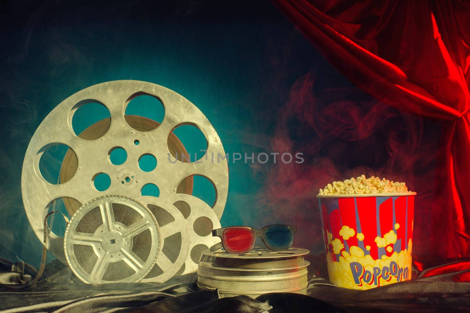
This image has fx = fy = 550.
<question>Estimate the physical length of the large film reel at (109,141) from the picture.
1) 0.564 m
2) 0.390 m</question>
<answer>2</answer>
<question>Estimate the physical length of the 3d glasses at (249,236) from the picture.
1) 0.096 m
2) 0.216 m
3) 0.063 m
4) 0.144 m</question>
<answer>4</answer>
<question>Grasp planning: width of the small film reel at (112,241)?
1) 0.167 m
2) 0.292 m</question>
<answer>1</answer>
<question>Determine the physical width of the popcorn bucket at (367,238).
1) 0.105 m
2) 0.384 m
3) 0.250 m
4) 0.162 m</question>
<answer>4</answer>
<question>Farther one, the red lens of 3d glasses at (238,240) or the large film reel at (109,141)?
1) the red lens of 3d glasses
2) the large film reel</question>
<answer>2</answer>
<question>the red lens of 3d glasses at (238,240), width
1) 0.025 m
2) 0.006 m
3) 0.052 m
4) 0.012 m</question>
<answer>3</answer>
